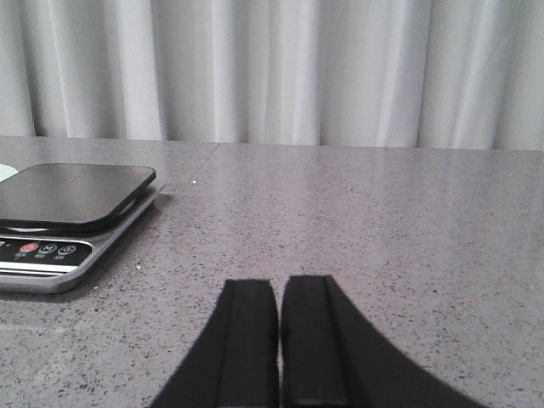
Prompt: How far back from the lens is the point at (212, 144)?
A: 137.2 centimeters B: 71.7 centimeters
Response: B

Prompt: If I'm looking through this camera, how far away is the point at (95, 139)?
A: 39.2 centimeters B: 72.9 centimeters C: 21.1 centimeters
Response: B

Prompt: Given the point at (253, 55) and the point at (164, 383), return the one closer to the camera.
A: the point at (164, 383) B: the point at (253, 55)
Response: A

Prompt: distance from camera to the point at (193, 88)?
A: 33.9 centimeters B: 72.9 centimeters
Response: B

